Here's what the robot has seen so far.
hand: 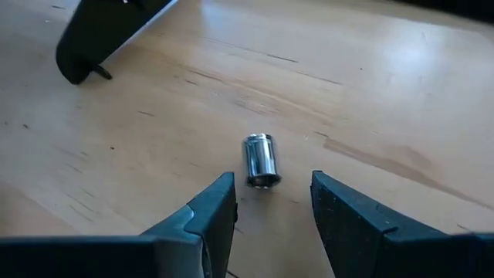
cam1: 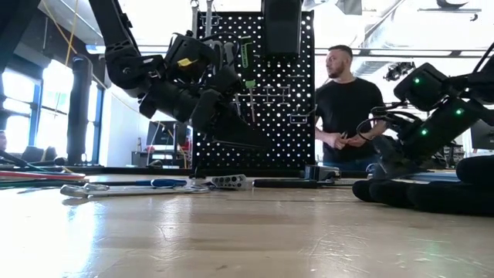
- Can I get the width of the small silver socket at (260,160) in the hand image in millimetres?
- 13 mm
